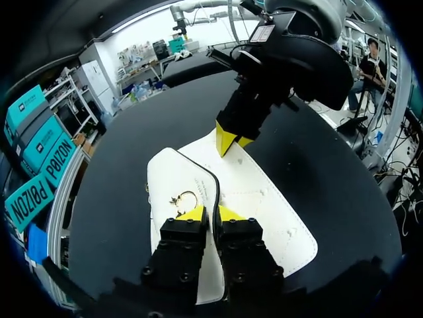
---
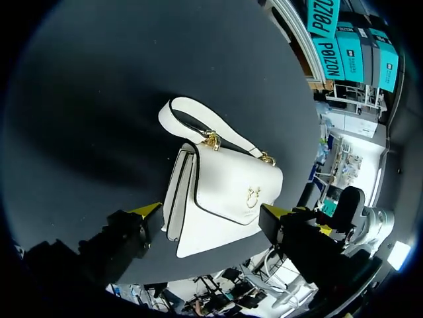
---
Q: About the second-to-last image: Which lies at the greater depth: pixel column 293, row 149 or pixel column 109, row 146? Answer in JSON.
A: {"value": "pixel column 109, row 146"}
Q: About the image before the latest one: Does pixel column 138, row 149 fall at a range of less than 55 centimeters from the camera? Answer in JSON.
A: {"value": true}
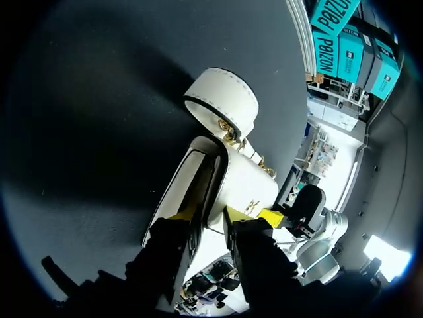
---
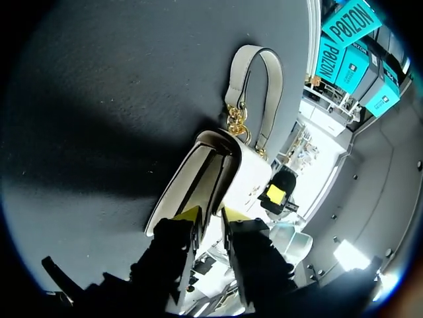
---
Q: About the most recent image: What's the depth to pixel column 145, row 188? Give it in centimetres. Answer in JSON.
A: {"value_cm": 9.9}
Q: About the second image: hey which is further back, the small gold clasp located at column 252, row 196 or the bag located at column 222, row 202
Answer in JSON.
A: {"value": "small gold clasp"}
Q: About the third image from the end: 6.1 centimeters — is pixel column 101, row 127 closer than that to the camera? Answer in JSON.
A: {"value": false}
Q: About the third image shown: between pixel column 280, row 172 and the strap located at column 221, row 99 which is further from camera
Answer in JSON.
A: {"value": "pixel column 280, row 172"}
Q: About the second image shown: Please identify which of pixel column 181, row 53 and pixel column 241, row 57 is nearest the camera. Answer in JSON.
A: {"value": "pixel column 181, row 53"}
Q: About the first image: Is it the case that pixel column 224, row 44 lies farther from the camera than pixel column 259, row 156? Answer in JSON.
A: {"value": true}
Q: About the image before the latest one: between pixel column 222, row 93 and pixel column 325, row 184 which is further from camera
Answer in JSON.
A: {"value": "pixel column 325, row 184"}
